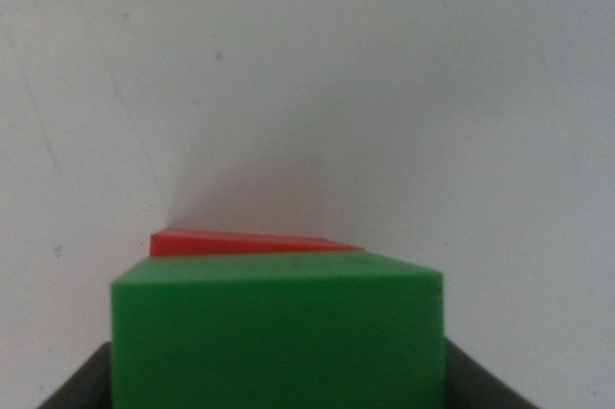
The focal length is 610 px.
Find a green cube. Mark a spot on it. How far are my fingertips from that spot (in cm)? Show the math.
Where the fingertips would meet: pixel (276, 375), depth ≈ 11.9 cm
Green cube: pixel (279, 346), depth ≈ 9.5 cm
Ahead = object depth − fingertip depth = 9.5 − 11.9 = -2.4 cm
Right of the fingertips ≈ 0.0 cm
Down from the fingertips ≈ -1.0 cm
Straight-line distance = √(ahead² + right² + down²) = √((-2.4)² + 0.0² + (-1.0)²) = 2.6 cm
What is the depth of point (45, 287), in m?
0.186
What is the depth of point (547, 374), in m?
0.196
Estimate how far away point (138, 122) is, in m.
0.186
